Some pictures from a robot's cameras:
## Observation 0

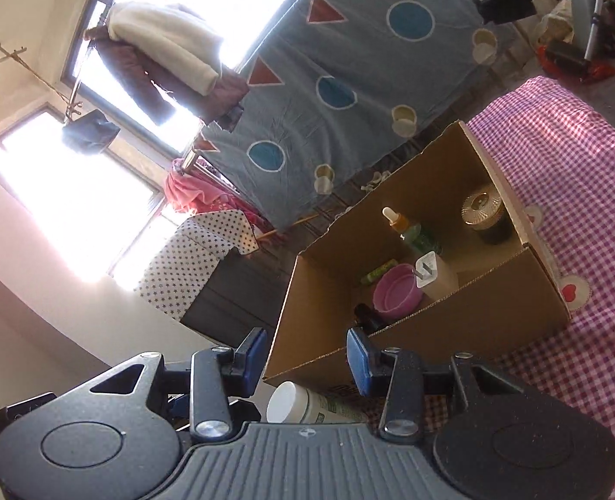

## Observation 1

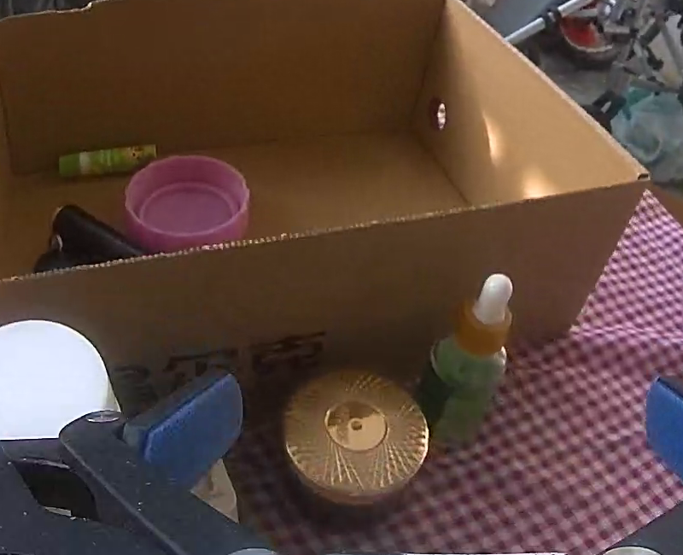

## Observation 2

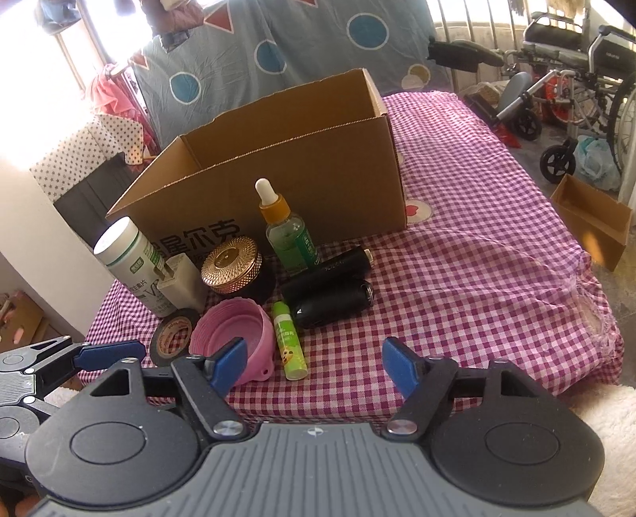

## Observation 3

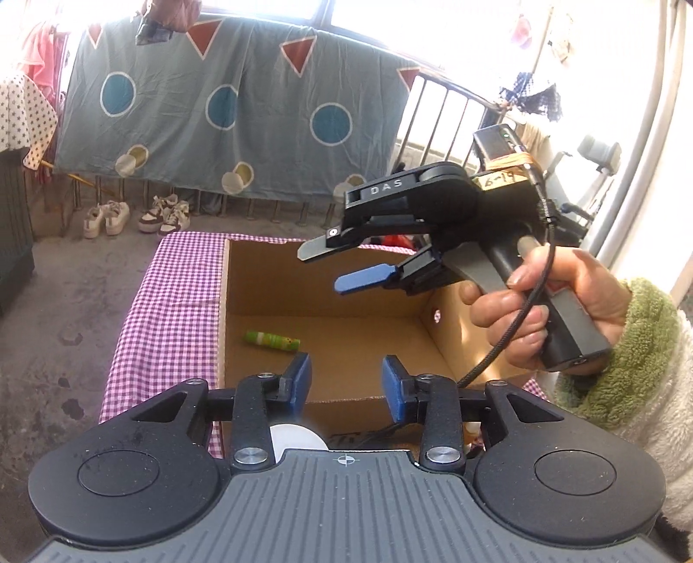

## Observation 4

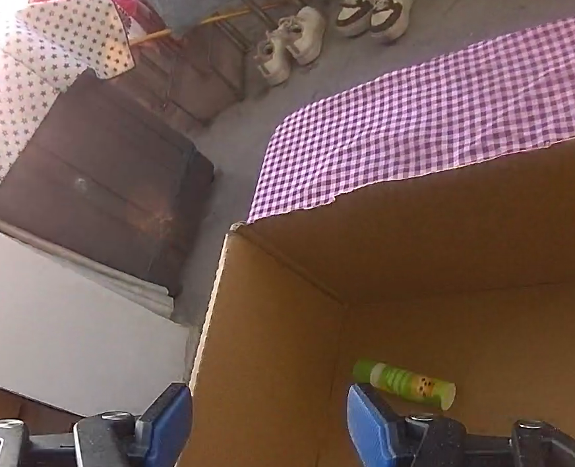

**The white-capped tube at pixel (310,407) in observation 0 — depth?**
Depth: 28.7 cm.

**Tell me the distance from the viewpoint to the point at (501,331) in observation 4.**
Approximately 24.5 cm.

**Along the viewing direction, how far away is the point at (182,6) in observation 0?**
It's about 105.4 cm away.

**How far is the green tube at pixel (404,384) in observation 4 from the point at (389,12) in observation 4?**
About 112.6 cm, straight-line.

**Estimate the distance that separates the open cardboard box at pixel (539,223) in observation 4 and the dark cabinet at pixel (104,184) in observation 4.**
Around 109.8 cm, point to point.

